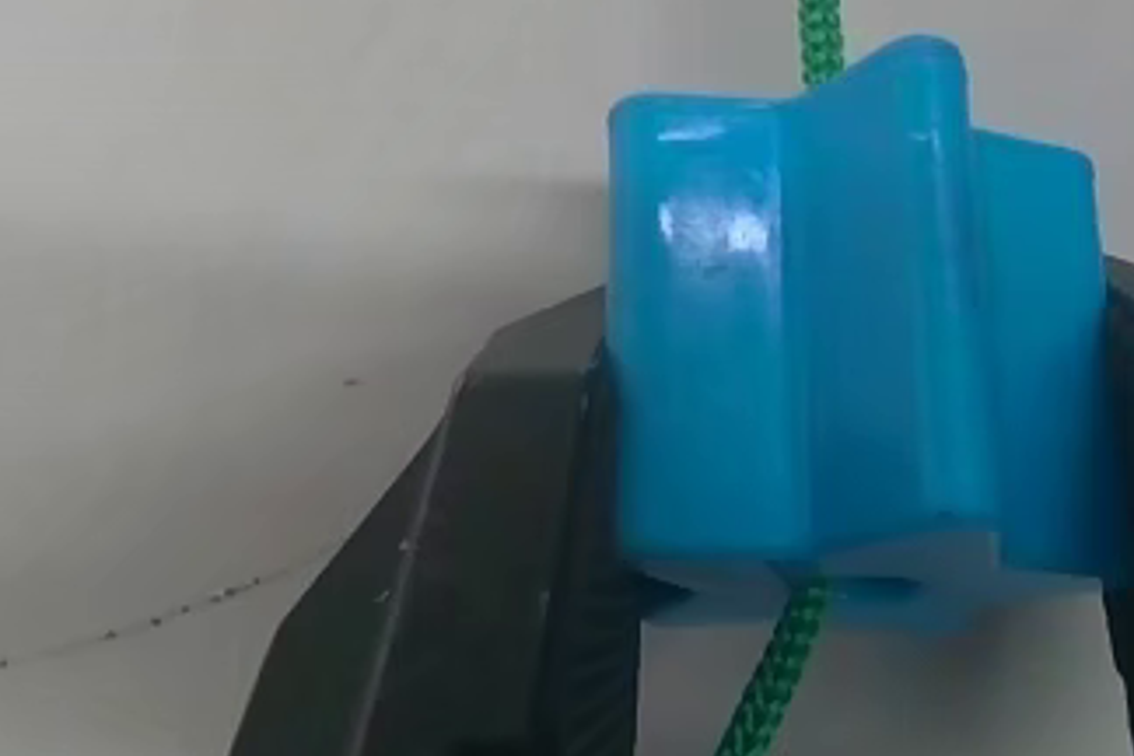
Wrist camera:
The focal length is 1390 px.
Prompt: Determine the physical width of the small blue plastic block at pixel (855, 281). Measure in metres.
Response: about 0.030 metres

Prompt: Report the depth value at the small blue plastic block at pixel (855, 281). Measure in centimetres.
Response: about 7.9 centimetres

